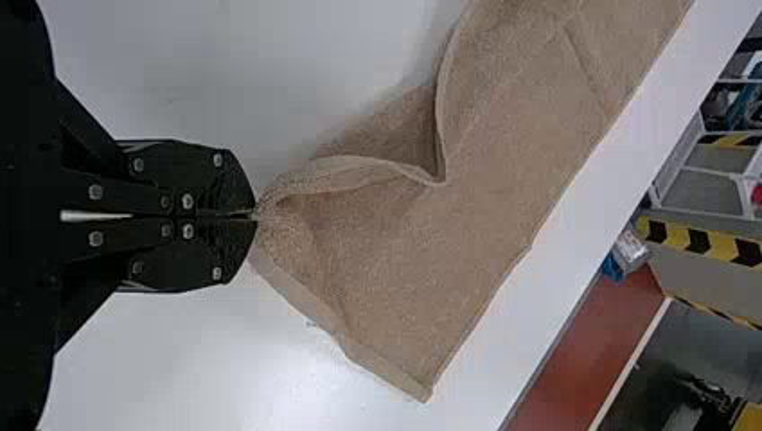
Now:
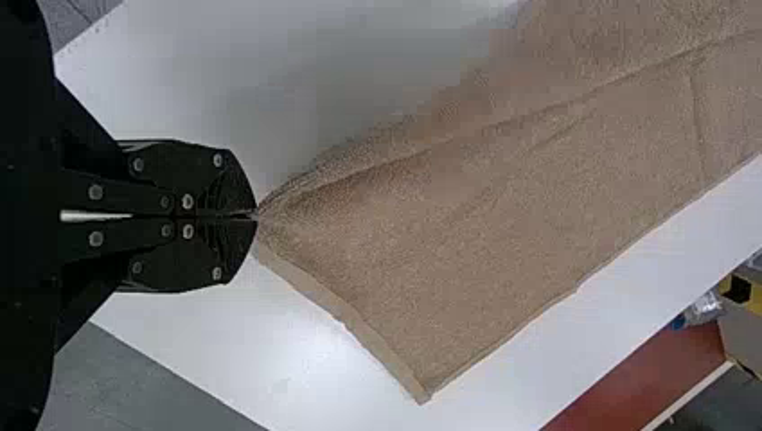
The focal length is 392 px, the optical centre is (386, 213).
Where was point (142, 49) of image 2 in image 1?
out of view
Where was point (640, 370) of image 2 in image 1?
[600, 328]
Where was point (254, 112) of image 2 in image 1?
[127, 114]
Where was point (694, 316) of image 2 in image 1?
[629, 265]
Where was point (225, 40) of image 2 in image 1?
[71, 36]
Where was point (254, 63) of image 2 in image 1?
[114, 59]
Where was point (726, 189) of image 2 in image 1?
[618, 122]
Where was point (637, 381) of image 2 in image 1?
[599, 339]
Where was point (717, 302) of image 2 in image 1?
[644, 247]
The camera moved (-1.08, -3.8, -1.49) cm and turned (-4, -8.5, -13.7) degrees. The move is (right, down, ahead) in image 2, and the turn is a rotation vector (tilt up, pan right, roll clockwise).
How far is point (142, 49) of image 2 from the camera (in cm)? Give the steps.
Same point in image 1: out of view, so can't triangulate
Depth ≈ 22.1 cm
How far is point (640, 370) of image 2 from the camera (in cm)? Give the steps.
Same point in image 1: (600, 328)
Lens distortion: small
Without the rotation = (600, 328) rotated by (4, 8.5, 13.7) degrees = (642, 366)
Disparity in y = 366 - 370 = -4 px, too small to triangulate
Depth ≈ 211.6 cm
